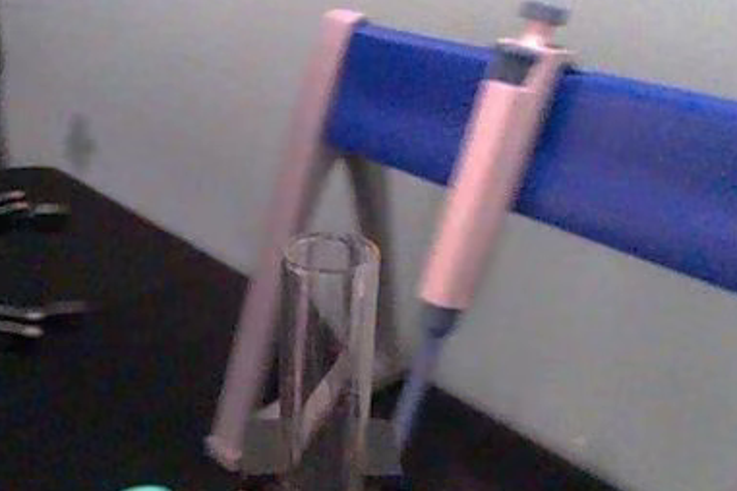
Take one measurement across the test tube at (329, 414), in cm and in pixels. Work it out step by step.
Physical size ≈ 1.6 cm
Opposite edges: (280, 412), (367, 416)
Size in the image = √((367 - 280)² + (416 - 412)²) = 87 px
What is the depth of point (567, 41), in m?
0.438
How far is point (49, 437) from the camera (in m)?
0.484
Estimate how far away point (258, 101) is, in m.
0.651
